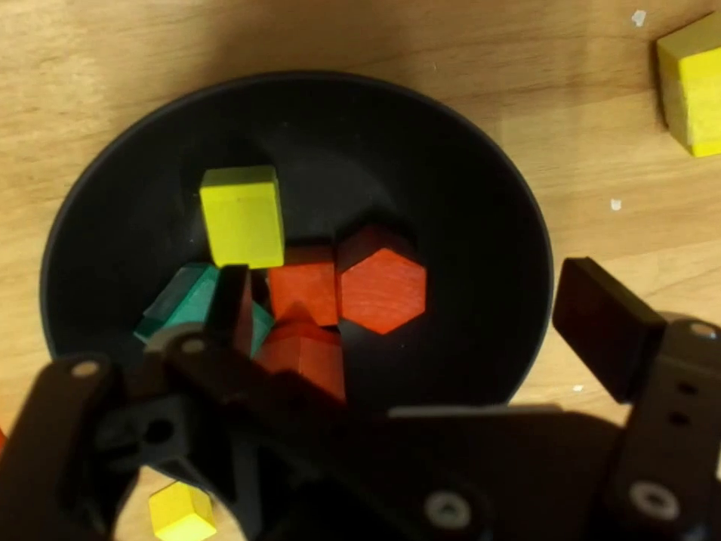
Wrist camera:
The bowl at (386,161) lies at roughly 22cm from the camera.
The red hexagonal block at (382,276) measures 3cm across.
